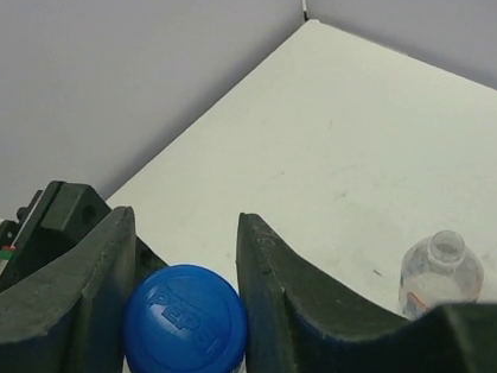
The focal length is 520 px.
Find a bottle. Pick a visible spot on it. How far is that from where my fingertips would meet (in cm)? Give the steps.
Where the fingertips would meet: at (185, 218), depth ≈ 14.9 cm
Bottle: at (441, 267), depth ≈ 45.1 cm
Ahead = object depth - fingertip depth = 45.1 - 14.9 = 30.2 cm
Right of the fingertips ≈ 22.0 cm
Down from the fingertips ≈ 8.1 cm
Straight-line distance = sqrt(ahead^2 + right^2 + down^2) = sqrt(30.2^2 + 22.0^2 + 8.1^2) = 38.2 cm
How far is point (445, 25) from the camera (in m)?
0.76
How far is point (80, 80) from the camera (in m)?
0.70
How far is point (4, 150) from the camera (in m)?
0.67
